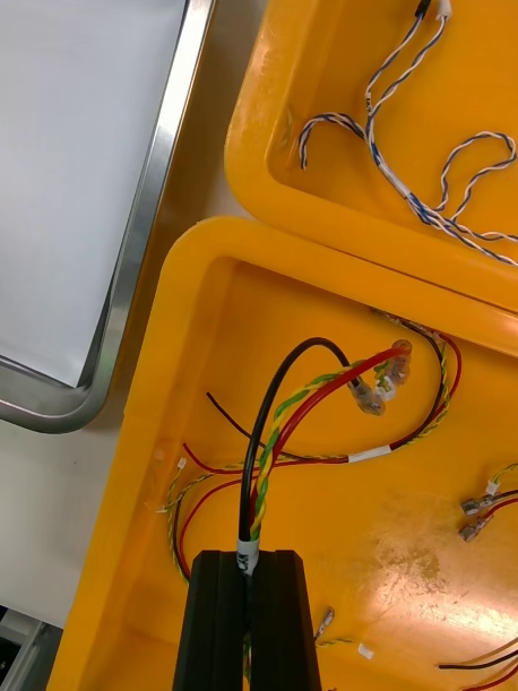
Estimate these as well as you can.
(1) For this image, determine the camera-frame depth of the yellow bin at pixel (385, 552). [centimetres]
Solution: roughly 27.0 centimetres
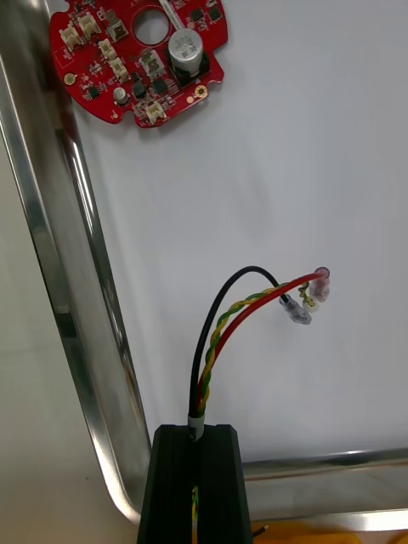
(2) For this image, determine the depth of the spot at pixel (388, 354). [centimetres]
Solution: roughly 18.2 centimetres
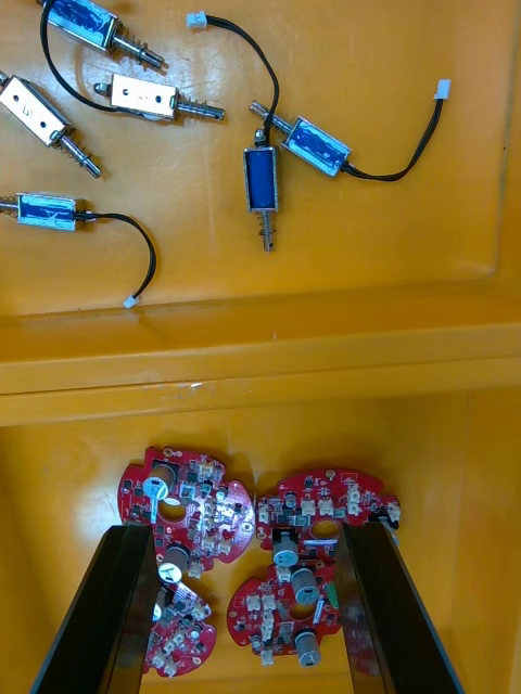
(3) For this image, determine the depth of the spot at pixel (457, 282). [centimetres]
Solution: roughly 23.5 centimetres
